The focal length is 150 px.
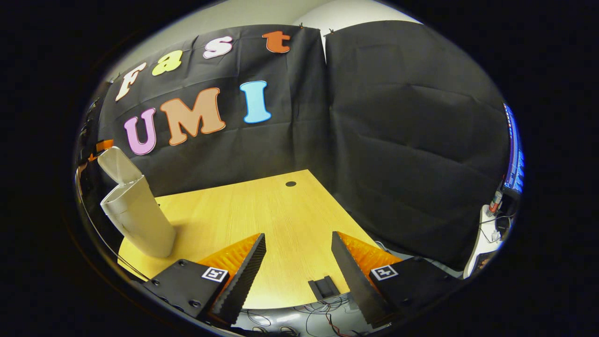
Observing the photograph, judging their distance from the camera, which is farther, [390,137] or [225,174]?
[225,174]

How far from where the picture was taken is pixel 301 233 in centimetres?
47.0

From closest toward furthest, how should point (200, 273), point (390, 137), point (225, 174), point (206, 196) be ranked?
1. point (200, 273)
2. point (390, 137)
3. point (206, 196)
4. point (225, 174)

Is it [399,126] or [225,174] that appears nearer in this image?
[399,126]

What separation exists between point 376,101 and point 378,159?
360 millimetres

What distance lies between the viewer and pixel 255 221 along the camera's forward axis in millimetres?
539

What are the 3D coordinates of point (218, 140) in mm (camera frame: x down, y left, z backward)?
(-281, 428, -785)

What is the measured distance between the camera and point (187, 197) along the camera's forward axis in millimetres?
750

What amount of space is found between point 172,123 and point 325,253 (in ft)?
3.396

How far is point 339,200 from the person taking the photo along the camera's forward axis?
116.3 centimetres

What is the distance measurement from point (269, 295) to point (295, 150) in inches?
35.22

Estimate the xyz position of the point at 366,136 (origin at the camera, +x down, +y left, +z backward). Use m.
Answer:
(-0.301, -0.412, -0.764)

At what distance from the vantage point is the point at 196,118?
67.6cm

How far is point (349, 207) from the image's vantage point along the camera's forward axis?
1089 millimetres

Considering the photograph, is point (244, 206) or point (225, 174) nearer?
point (244, 206)

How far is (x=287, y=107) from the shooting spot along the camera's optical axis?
0.833m

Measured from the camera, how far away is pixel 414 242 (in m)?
0.618

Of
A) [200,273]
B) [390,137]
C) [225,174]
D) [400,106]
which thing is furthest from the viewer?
[225,174]

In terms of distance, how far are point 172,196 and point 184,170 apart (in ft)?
0.717

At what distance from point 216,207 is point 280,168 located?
502 mm

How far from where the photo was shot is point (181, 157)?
741mm

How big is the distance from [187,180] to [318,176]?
913 mm

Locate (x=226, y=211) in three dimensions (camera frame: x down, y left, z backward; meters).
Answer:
(0.135, 0.285, -0.609)
